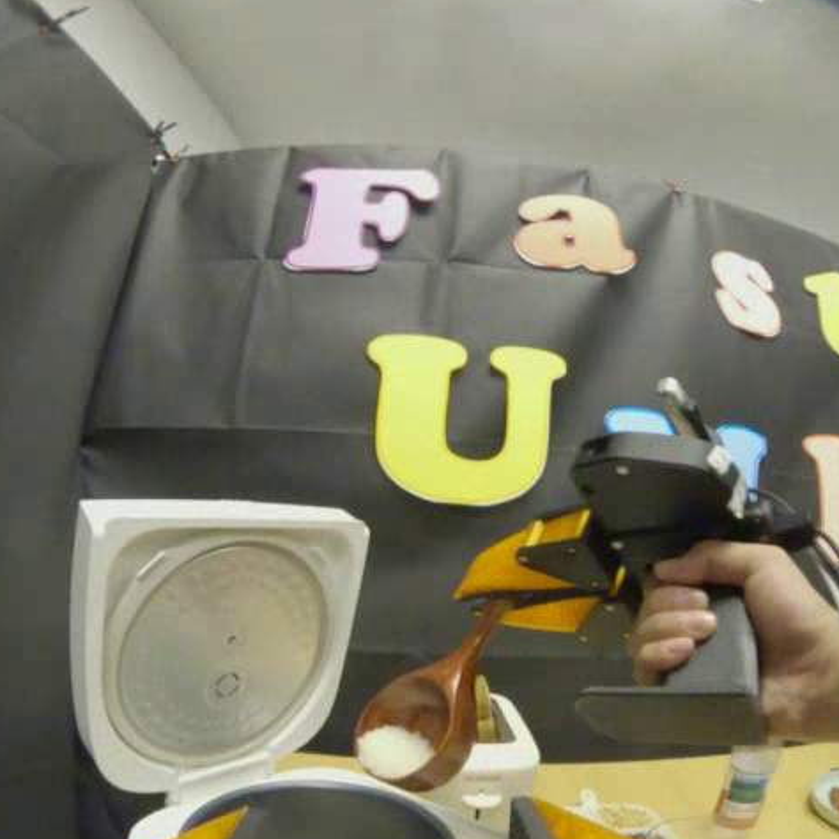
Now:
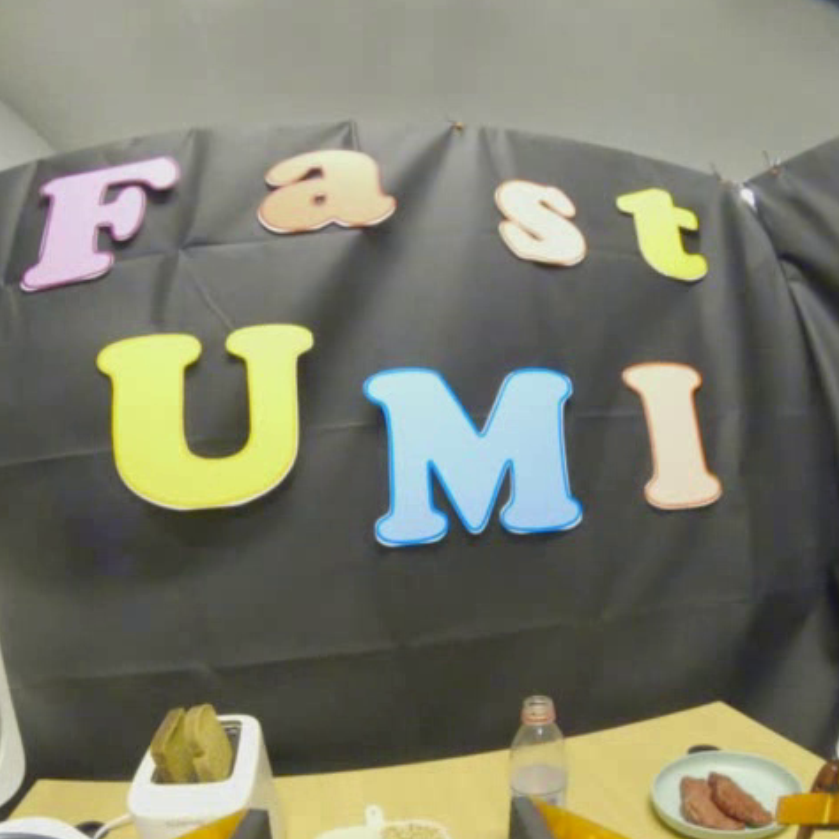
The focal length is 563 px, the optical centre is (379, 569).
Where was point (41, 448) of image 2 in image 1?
[300, 420]
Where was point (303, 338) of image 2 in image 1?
[558, 366]
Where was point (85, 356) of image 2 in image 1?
[352, 342]
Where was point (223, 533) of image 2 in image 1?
[463, 529]
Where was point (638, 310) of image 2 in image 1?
[818, 384]
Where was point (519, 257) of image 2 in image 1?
[730, 323]
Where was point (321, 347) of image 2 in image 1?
[570, 376]
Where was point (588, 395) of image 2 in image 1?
[776, 456]
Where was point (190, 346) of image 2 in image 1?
[458, 353]
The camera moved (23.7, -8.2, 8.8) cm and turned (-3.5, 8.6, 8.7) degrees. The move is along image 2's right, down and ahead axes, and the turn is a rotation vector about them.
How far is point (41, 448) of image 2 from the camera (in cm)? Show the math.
In image 1: (300, 420)
Lens distortion: too large to triangulate
Estimated depth: about 79.2 cm
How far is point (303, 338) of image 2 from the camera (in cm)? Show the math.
In image 1: (558, 366)
Lens distortion: too large to triangulate
Estimated depth: about 85.4 cm
